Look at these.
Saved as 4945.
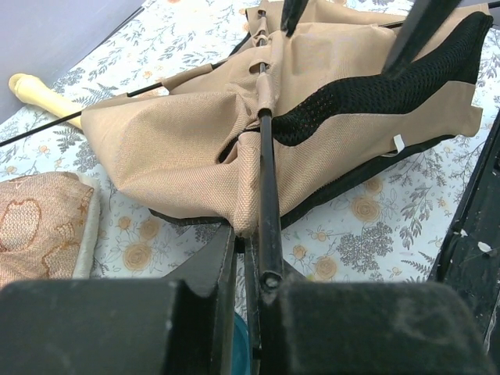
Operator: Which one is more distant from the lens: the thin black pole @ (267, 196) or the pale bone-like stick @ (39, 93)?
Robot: the pale bone-like stick
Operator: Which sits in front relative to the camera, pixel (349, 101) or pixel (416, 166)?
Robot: pixel (349, 101)
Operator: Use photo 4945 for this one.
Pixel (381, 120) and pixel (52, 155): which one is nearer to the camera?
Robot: pixel (381, 120)
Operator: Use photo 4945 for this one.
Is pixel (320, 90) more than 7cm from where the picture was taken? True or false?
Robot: true
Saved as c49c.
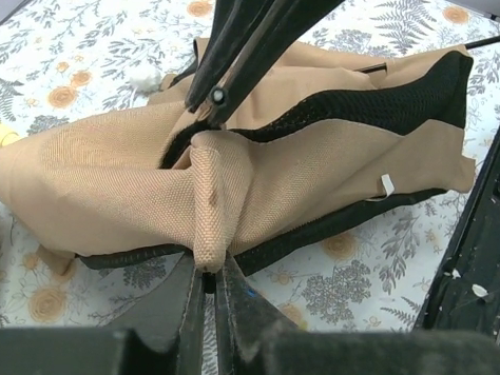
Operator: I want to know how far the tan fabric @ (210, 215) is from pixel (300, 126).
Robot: approx. 7.1cm
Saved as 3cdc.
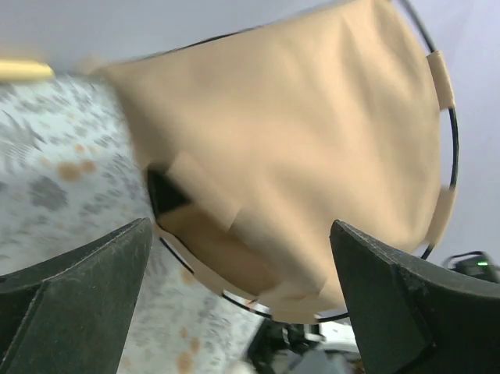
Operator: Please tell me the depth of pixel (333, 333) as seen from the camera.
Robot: approx. 72.3cm
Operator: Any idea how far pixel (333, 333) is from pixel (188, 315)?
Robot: approx. 35.2cm
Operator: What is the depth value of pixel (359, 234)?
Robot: approx. 11.9cm
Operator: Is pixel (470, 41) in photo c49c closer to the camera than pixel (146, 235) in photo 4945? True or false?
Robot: false
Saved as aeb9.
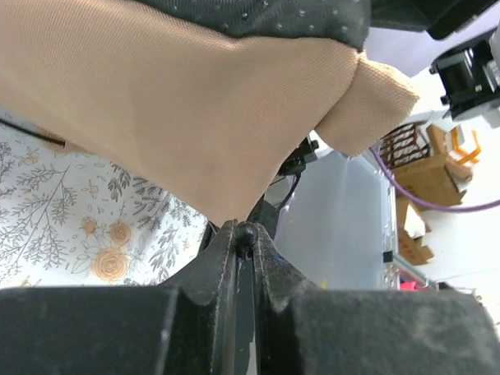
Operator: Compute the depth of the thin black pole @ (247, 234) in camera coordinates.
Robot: approx. 12.8cm
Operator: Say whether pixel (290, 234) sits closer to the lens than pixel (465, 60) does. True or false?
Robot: false
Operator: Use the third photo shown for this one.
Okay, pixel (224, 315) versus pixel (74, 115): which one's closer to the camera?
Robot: pixel (74, 115)
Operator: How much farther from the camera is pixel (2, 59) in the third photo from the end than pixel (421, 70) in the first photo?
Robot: 37.6cm
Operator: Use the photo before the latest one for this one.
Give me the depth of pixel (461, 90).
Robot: approx. 70.4cm
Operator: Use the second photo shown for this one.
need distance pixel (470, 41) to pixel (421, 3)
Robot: approx. 10.3cm
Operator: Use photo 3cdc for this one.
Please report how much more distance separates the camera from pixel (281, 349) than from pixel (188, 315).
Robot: approx. 13.6cm
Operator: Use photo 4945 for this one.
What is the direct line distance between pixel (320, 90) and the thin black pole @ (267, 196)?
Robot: approx. 9.1cm
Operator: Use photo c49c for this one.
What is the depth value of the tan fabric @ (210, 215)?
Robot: approx. 12.1cm
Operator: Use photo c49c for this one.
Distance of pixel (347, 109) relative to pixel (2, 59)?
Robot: approx. 58.5cm
